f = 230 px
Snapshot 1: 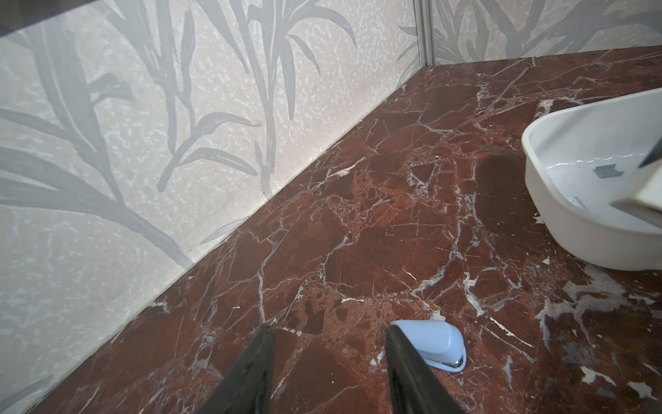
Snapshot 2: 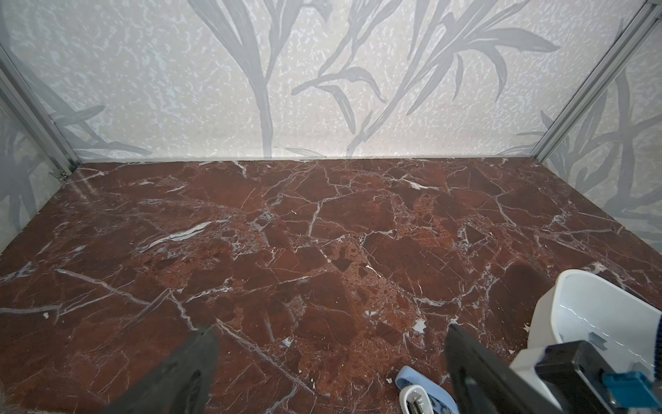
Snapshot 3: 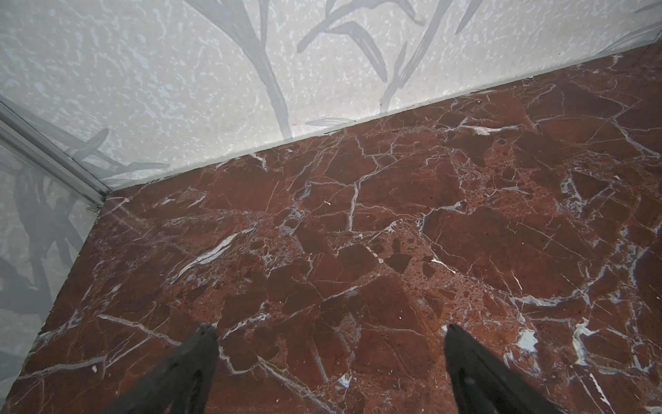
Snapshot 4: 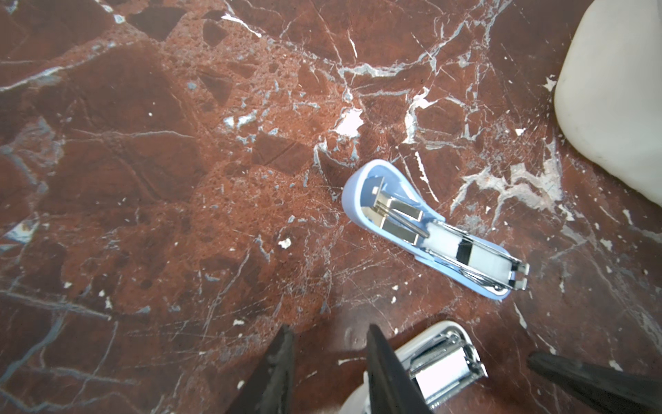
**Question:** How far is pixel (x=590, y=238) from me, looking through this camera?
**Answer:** The depth of pixel (x=590, y=238) is 5.9in.

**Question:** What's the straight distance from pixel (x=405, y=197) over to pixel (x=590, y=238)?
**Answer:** Going straight from pixel (x=405, y=197) to pixel (x=590, y=238) covers 5.5in.

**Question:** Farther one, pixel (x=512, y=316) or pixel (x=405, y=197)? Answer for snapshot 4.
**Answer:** Of pixel (x=512, y=316) and pixel (x=405, y=197), the more distant from the viewpoint is pixel (x=512, y=316).

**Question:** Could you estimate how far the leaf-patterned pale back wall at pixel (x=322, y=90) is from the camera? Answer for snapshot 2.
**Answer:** The depth of the leaf-patterned pale back wall at pixel (x=322, y=90) is 19.4in.

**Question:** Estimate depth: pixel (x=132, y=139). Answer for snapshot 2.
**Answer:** Pixel (x=132, y=139) has a depth from the camera of 18.8in.

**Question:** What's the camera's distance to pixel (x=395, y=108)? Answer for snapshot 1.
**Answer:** The z-distance from the camera to pixel (x=395, y=108) is 21.8in.

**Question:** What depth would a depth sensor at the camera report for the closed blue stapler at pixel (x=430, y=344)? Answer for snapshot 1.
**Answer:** The depth at the closed blue stapler at pixel (x=430, y=344) is 7.2in.

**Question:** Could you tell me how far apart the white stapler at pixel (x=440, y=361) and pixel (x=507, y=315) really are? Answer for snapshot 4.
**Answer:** Measured point to point, the white stapler at pixel (x=440, y=361) and pixel (x=507, y=315) are 2.0in apart.

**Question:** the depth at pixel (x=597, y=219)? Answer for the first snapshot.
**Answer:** From the lens, pixel (x=597, y=219) is about 6.7in away.

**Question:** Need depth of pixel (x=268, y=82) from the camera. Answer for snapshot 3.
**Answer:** The distance from the camera to pixel (x=268, y=82) is 15.8in.

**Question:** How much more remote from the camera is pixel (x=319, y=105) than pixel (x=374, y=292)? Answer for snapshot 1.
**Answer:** Measured from the camera, pixel (x=319, y=105) sits behind pixel (x=374, y=292) by 10.9in.

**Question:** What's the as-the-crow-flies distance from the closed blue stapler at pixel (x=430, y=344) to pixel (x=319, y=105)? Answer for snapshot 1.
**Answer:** The vector from the closed blue stapler at pixel (x=430, y=344) to pixel (x=319, y=105) has a length of 19.5in.

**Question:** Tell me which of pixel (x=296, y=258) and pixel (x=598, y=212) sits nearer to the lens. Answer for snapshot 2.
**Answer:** Looking at pixel (x=296, y=258) and pixel (x=598, y=212), what sits nearer the lens is pixel (x=296, y=258).

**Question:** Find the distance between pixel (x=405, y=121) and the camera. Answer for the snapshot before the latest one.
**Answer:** The camera is separated from pixel (x=405, y=121) by 16.8in.

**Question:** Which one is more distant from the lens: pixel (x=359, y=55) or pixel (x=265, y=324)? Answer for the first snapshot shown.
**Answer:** Depth comparison of pixel (x=359, y=55) and pixel (x=265, y=324): the farther is pixel (x=359, y=55).

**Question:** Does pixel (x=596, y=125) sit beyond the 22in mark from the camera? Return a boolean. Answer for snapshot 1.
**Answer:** false

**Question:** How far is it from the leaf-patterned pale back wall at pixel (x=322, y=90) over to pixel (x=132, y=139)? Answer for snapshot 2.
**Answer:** The leaf-patterned pale back wall at pixel (x=322, y=90) and pixel (x=132, y=139) are 16.0in apart.

